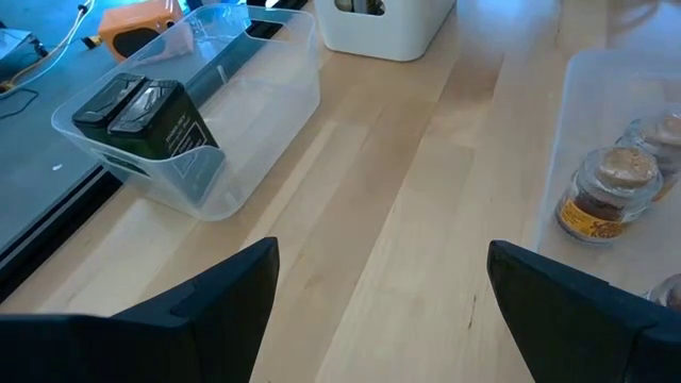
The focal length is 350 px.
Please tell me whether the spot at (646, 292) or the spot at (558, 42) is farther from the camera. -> The spot at (558, 42)
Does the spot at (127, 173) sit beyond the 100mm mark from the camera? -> Yep
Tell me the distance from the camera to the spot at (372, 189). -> 280mm
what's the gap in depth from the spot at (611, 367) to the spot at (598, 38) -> 307mm
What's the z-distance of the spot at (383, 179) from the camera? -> 285mm
